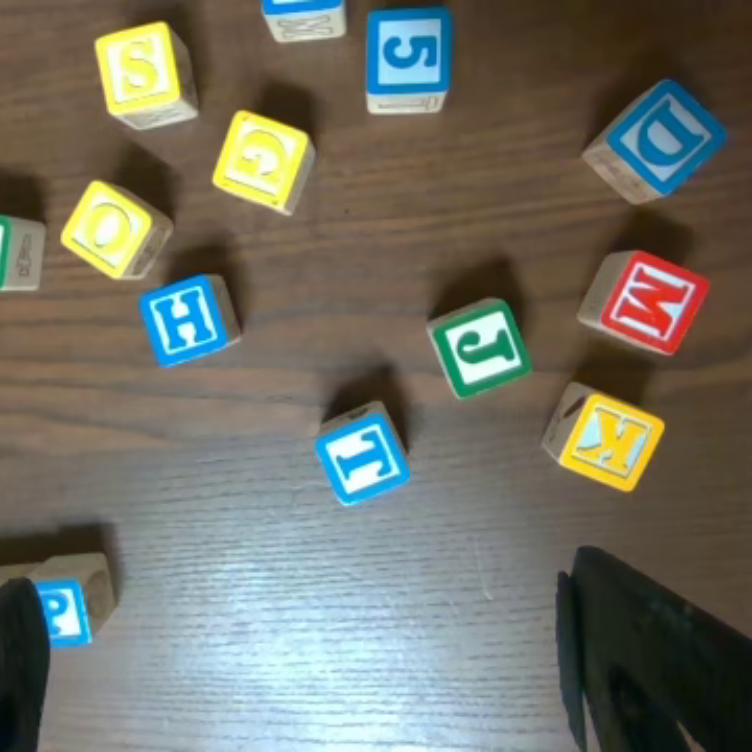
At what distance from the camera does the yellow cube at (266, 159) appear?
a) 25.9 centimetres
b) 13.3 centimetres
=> a
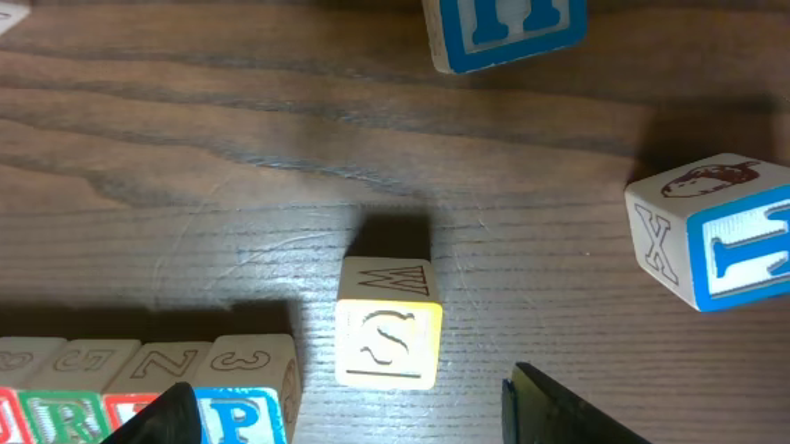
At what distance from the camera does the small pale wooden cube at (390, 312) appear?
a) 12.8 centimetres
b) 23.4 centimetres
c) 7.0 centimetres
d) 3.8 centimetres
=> a
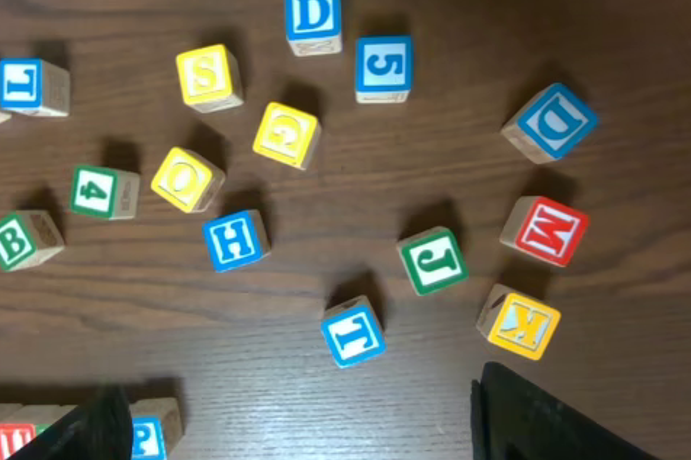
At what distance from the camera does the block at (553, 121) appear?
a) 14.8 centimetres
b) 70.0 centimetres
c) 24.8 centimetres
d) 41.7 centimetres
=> c
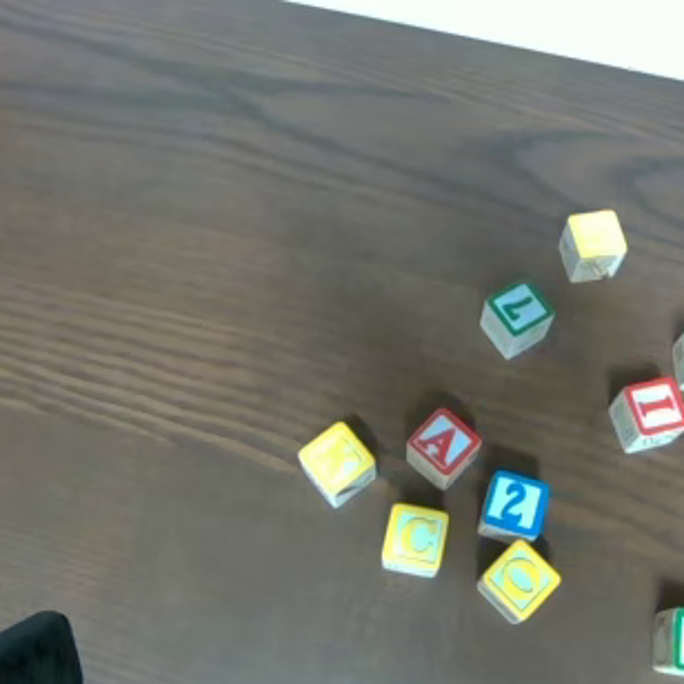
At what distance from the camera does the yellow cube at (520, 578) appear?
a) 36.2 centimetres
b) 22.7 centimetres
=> a
